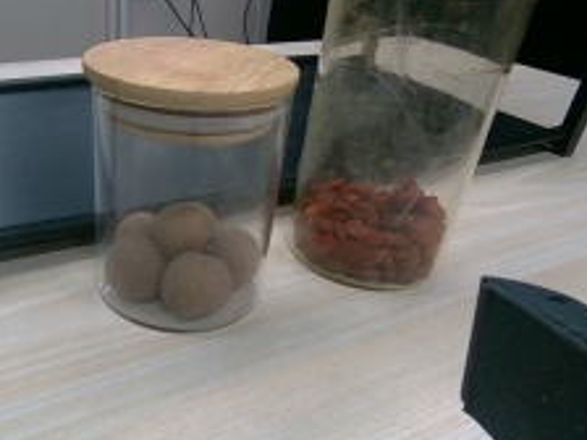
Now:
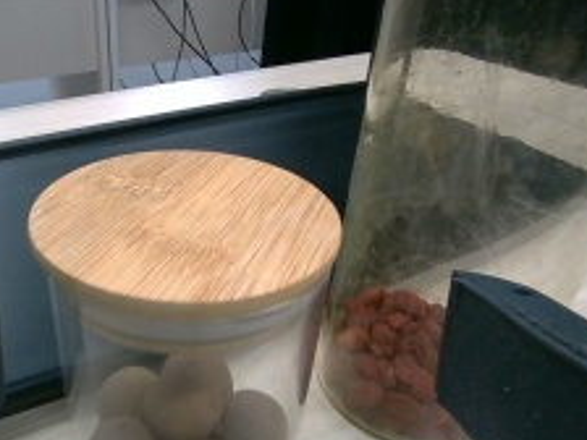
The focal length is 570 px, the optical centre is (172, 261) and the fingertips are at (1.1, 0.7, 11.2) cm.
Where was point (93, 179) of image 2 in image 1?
[126, 45]
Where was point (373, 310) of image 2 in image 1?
[334, 192]
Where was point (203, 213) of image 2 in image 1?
[204, 62]
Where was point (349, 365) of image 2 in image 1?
[312, 228]
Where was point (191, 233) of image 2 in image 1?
[195, 68]
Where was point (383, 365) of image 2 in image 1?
[338, 225]
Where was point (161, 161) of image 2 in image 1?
[174, 41]
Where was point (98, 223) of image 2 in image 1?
[132, 62]
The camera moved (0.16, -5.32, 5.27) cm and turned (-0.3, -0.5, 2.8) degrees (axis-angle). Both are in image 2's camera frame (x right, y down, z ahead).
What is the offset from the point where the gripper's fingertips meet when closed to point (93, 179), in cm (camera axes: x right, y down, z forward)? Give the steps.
Match in image 1: (126, 45)
Lens distortion: small
Without the rotation = (126, 45) rotated by (0.3, 0.5, -2.8) degrees = (120, 44)
Disparity in y = 44 - 179 = -135 px
Pixels from centre = 44 - 261 = -217 px
Depth = (focal length * move down - pixels from centre * move ahead) / disparity = (570 * (-5.32) - (-217) * 5.27) / (-135) = (-3032.4 - (-1143.59)) / (-135) = -1888.81 / (-135) = 14.0 cm
Right of the camera = (x - centre x) * depth / focal length = (93 - 172) * 14.0 / 570 = -1.9 cm
Down from the camera = (y - centre y) * depth / focal length = (179 - 261) * 14.0 / 570 = -2.0 cm
From the fingertips = (right, down, depth) - fingertips = (-1.9, -2.0, 14.0) - (1.1, 0.7, 11.2) = (-3.0, -2.7, 2.8) cm
Between the fingers? no
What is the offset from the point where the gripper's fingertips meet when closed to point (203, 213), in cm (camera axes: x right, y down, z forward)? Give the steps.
Match in image 1: (204, 62)
Lens distortion: small
Without the rotation = (204, 62) rotated by (0.3, 0.5, -2.8) degrees = (199, 57)
Disparity in y = 57 - 213 = -156 px
Pixels from centre = 57 - 261 = -204 px
Depth = (focal length * move down - pixels from centre * move ahead) / disparity = (570 * (-5.32) - (-204) * 5.27) / (-156) = (-3032.4 - (-1075.08)) / (-156) = -1957.32 / (-156) = 12.5 cm
Right of the camera = (x - centre x) * depth / focal length = (203 - 172) * 12.5 / 570 = 0.7 cm
Down from the camera = (y - centre y) * depth / focal length = (213 - 261) * 12.5 / 570 = -1.1 cm
From the fingertips = (right, down, depth) - fingertips = (0.7, -1.1, 12.5) - (1.1, 0.7, 11.2) = (-0.4, -1.8, 1.3) cm
Between the fingers? no
